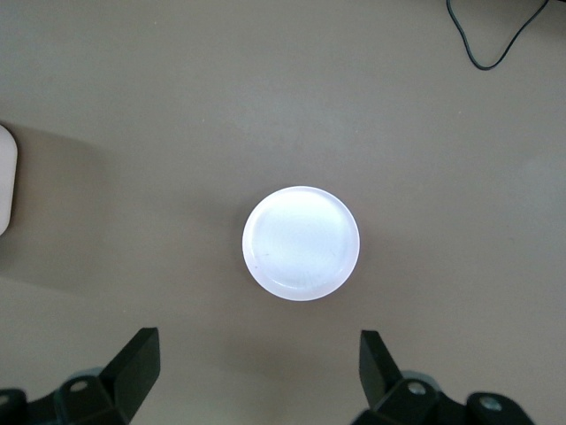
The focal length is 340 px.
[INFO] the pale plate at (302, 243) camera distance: 556mm
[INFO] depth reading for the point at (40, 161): 555mm
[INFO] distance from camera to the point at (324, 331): 579mm
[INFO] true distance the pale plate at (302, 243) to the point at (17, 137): 493mm
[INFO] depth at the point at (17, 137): 551mm
